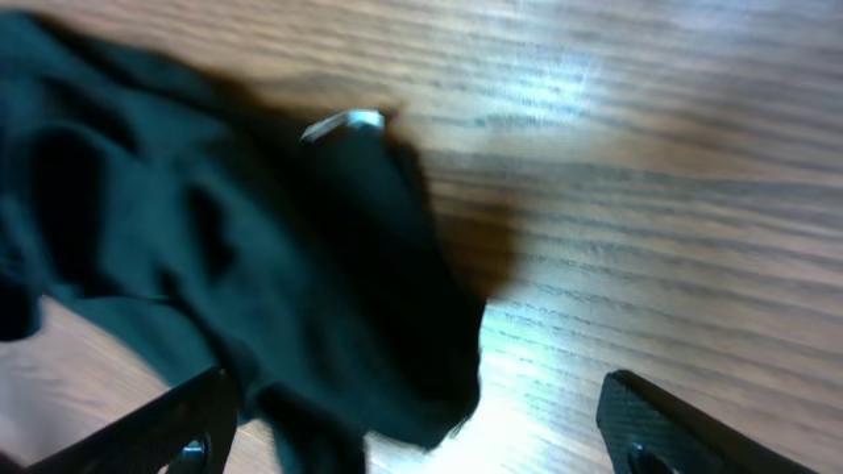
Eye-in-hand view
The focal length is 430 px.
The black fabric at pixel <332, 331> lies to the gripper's left.
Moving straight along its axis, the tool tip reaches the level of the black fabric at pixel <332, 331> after 2.9 cm.
